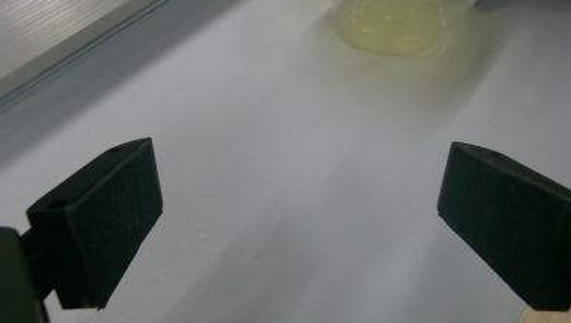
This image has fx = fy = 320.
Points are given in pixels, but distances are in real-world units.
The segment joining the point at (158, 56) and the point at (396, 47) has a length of 15.0 cm.
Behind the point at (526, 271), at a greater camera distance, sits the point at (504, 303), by 6.0 cm.
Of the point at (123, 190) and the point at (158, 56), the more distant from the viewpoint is the point at (158, 56).
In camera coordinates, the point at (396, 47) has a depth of 20.1 cm.
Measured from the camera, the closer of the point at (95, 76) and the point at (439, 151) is the point at (439, 151).
